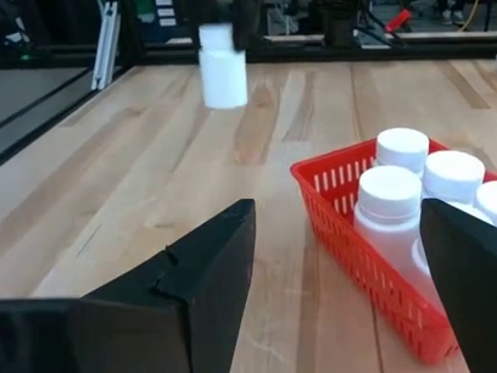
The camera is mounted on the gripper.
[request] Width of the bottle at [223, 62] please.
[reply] 3.9 cm
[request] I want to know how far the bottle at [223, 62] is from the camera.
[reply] 34.6 cm
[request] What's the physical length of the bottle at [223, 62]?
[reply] 7.2 cm
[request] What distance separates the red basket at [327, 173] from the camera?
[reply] 29.1 cm
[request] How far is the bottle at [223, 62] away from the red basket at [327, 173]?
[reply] 13.9 cm
